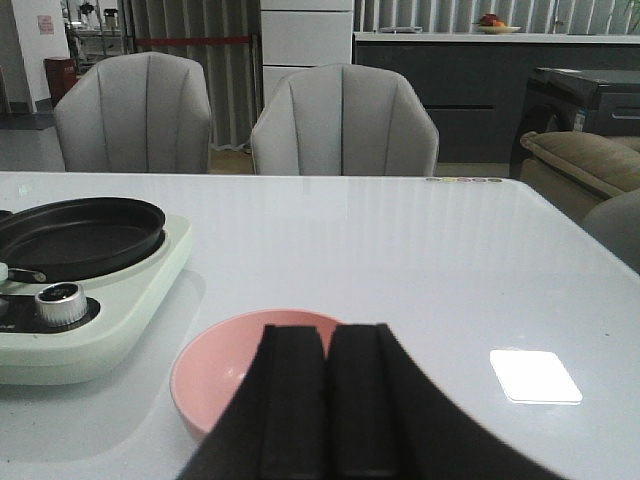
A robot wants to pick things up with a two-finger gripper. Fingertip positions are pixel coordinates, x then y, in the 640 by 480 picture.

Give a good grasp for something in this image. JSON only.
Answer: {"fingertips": [[19, 320], [102, 301]]}

